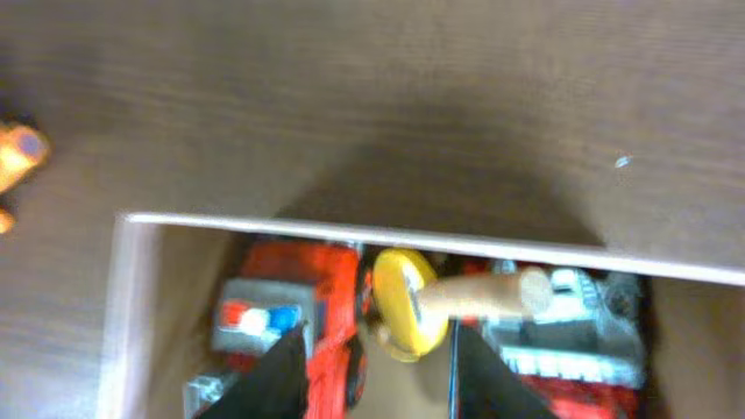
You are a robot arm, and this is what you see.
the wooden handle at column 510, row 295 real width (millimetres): 14
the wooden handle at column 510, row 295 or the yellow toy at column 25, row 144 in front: wooden handle
